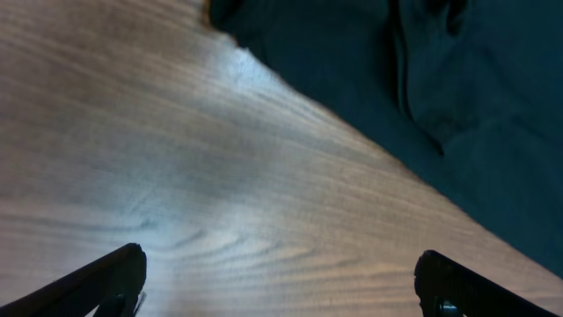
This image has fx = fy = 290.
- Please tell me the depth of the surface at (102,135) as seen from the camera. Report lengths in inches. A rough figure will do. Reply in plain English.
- From the viewpoint of this photo, the surface at (102,135) is 7 in away.
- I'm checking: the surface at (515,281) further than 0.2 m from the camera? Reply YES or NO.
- YES.
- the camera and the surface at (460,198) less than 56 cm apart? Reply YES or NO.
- YES.
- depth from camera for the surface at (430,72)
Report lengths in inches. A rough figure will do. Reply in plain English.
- The camera is separated from the surface at (430,72) by 8 in.
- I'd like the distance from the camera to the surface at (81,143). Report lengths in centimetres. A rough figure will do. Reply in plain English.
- The estimated depth of the surface at (81,143) from the camera is 17 cm.
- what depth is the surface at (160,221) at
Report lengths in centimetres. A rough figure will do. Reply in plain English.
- Along the camera's viewing axis, the surface at (160,221) is 20 cm out.
